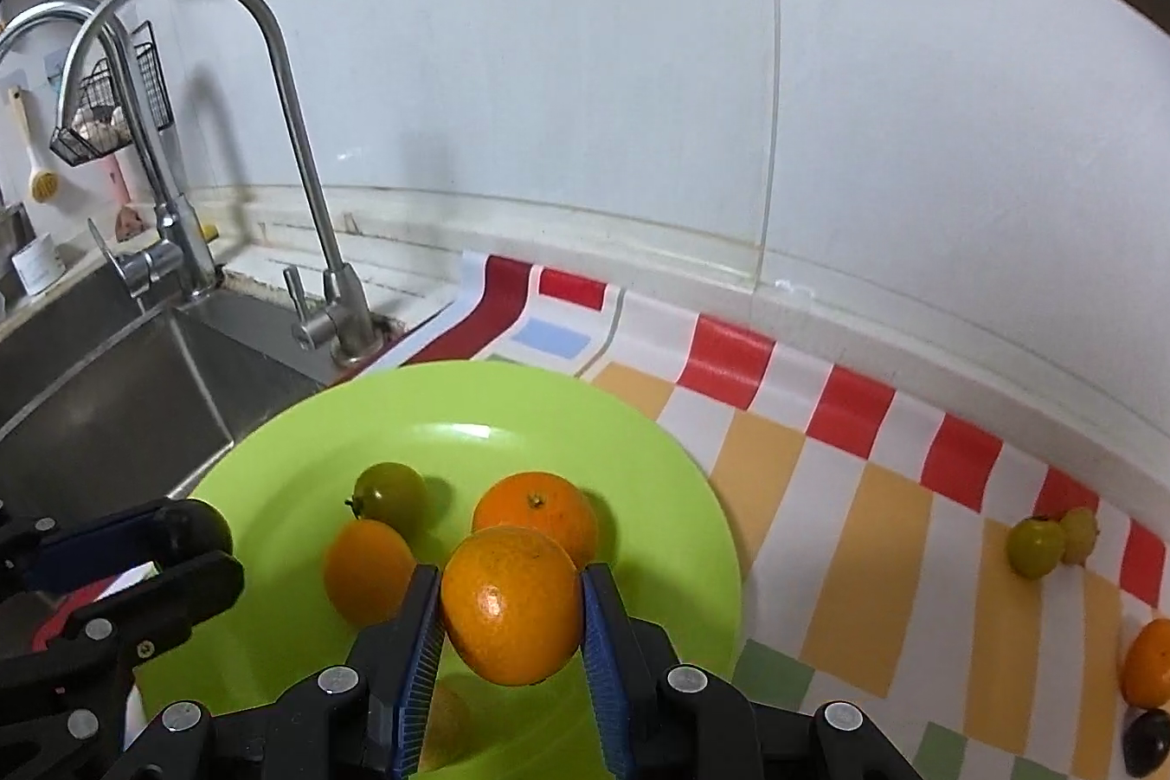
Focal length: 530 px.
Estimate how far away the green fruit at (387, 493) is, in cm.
20.1
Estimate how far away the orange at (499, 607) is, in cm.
11.3
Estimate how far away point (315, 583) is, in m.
0.190
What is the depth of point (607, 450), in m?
0.209
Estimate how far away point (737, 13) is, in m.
0.162
